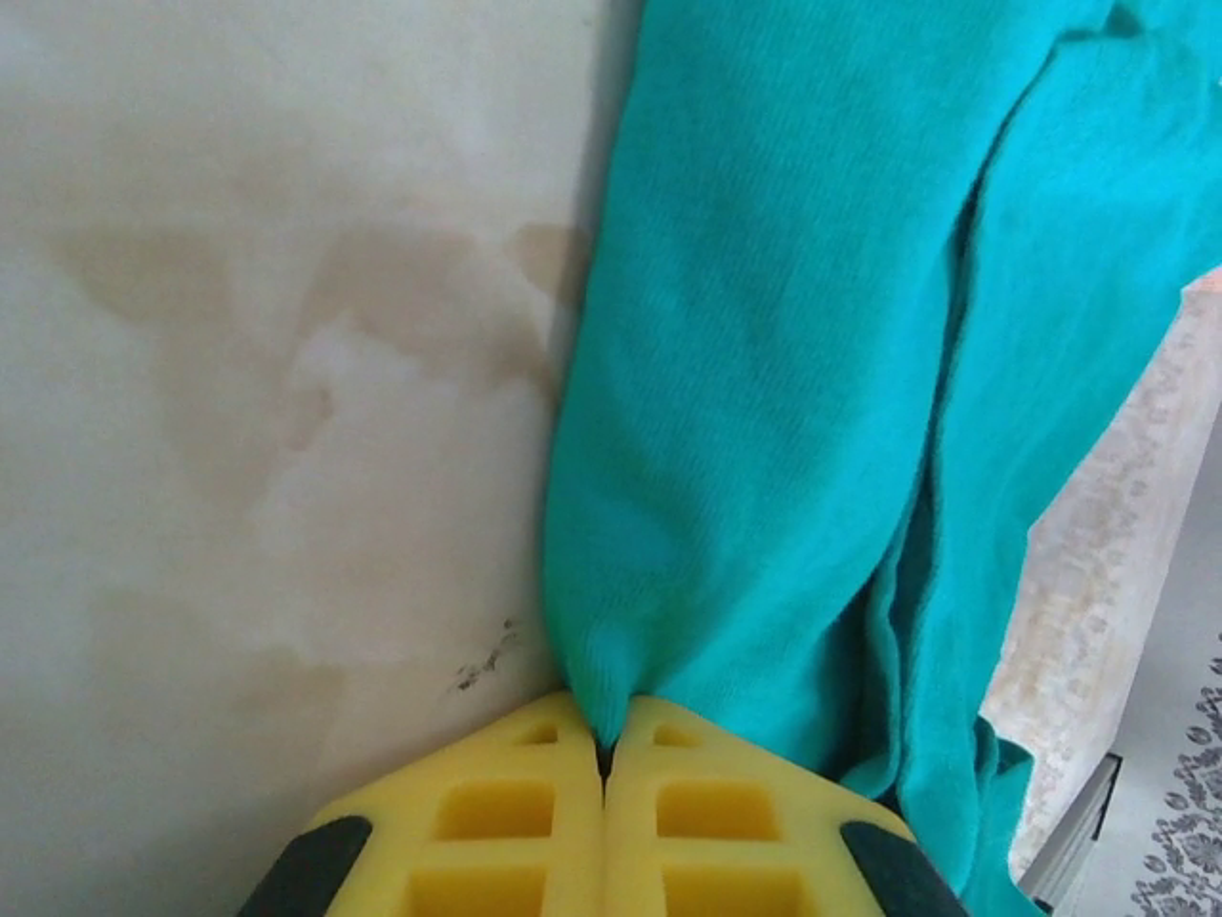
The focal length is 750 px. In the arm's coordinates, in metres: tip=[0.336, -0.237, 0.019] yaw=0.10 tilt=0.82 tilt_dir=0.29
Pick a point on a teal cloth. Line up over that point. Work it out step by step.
Teal cloth: pixel (902, 243)
Spot straight below the gripper: (584, 726)
Offset right in the picture ≈ 0.022 m
Offset up in the picture ≈ 0.059 m
Picture right, in the arm's axes = (cos(yaw), sin(yaw)) = (cos(0.10), sin(0.10)) = (0.995, 0.100)
Picture up, in the arm's axes = (-sin(yaw), cos(yaw)) = (-0.100, 0.995)
Move = offset right · picture right + offset up · picture up = 0.022 · (0.995, 0.100) + 0.059 · (-0.100, 0.995) = (0.016, 0.061) m
Goal = tip + move = (0.336, -0.237) + (0.016, 0.061) = (0.352, -0.176) m
Distance to move = √(0.016² + 0.061²) = 0.063 m
Lined up before the move (within 0.02 m)? 0.063 ≥ 0.02, so no
